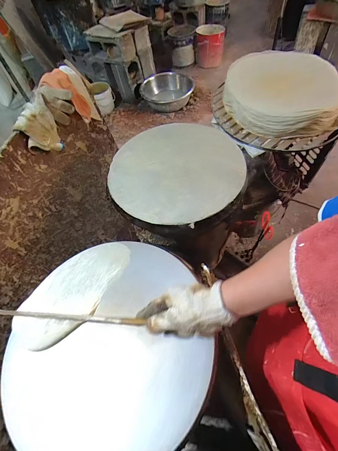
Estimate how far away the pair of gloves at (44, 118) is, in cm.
69.2
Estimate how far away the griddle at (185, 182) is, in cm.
69.8
